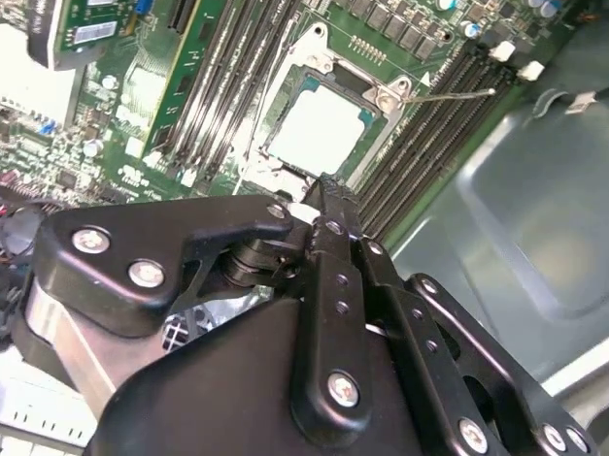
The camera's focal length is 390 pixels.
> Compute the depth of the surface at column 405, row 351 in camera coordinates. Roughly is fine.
Close to 8 centimeters.
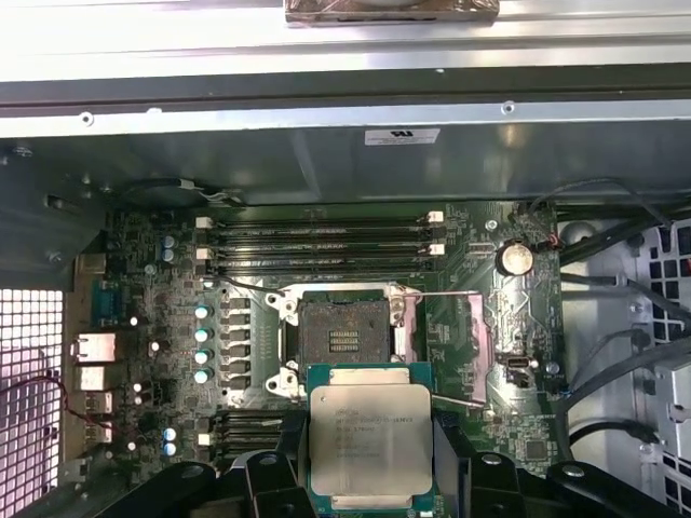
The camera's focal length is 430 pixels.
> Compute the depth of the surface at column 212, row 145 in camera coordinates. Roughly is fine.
Close to 19 centimeters.
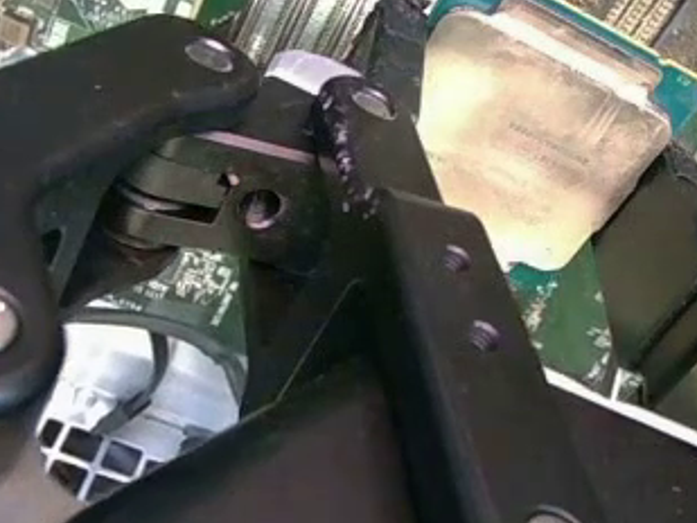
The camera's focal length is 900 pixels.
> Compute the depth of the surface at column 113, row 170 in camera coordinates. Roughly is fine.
Close to 9 centimeters.
